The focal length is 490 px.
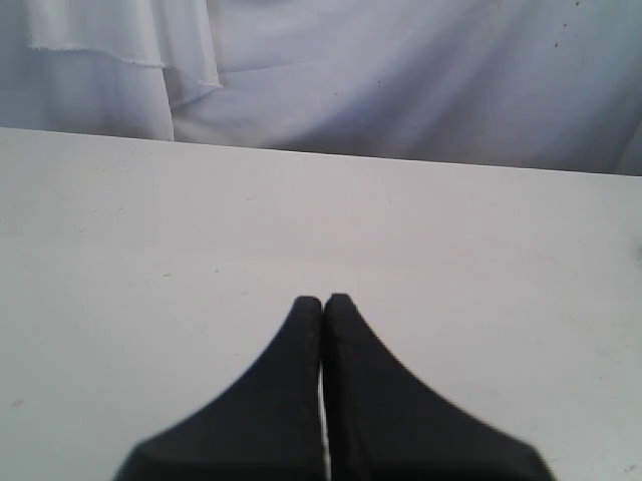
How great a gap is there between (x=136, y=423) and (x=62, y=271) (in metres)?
0.181

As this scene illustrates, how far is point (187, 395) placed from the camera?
0.327 m

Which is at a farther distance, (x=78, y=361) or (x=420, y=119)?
(x=420, y=119)

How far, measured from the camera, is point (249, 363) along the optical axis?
0.352m

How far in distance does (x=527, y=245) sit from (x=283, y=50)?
50.3cm

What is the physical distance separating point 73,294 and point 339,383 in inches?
15.01

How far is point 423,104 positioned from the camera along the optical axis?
848 mm

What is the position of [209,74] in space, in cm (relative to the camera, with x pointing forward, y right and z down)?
(82.1, -18.2, -23.8)

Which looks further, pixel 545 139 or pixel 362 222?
pixel 545 139

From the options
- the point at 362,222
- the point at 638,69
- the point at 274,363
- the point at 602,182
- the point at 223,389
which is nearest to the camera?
the point at 274,363

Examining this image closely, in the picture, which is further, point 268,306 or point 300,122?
point 300,122

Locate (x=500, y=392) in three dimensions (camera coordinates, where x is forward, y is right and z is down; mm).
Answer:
(344, 125, 120)

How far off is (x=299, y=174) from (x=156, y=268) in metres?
0.231

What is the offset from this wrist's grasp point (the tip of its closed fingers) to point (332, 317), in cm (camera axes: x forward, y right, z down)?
(-1.7, 0.1, -1.1)

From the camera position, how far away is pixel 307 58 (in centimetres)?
80.9

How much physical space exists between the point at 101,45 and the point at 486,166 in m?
0.599

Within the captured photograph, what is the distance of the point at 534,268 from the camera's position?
0.470m

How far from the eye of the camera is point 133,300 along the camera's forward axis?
0.403 meters

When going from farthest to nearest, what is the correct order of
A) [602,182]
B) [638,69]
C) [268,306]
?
1. [638,69]
2. [602,182]
3. [268,306]

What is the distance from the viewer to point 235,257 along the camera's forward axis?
1.503ft

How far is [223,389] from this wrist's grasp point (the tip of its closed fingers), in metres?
0.238

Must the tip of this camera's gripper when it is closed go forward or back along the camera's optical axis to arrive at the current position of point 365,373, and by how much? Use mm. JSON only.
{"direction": "back", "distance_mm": 39}

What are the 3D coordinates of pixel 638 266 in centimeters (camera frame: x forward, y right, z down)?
(48.4, 31.0, 4.6)

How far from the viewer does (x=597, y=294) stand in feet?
1.451

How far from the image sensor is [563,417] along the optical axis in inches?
12.97

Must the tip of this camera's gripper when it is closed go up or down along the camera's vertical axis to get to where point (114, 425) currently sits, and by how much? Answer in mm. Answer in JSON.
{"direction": "down", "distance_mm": 95}

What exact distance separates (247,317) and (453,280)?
18.8 centimetres
